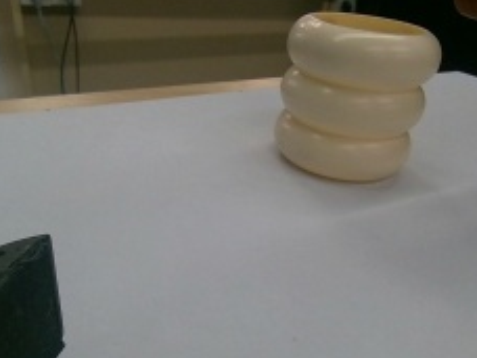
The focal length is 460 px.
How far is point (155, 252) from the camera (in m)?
0.242
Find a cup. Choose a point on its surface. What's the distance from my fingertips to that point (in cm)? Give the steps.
Where the fingertips would meet: pixel (275, 251), depth ≈ 11.2 cm
Cup: pixel (356, 95), depth ≈ 29.4 cm
Forward = object depth - fingertip depth = 29.4 - 11.2 = 18.2 cm
Right of the fingertips ≈ 6.9 cm
Down from the fingertips ≈ -9.8 cm
Total distance = sqrt(forward^2 + right^2 + down^2) = sqrt(18.2^2 + 6.9^2 + (-9.8)^2) = 21.8 cm
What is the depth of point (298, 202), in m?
0.300
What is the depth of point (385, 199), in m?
0.316
